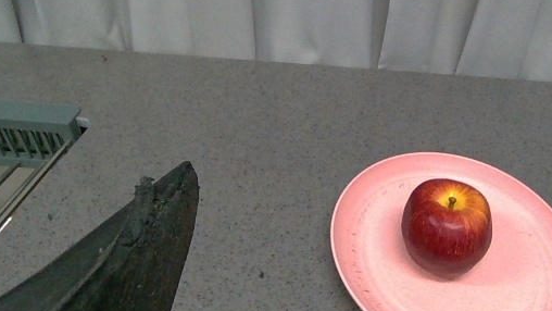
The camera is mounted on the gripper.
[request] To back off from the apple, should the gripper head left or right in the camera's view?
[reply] left
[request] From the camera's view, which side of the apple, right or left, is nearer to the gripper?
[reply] left
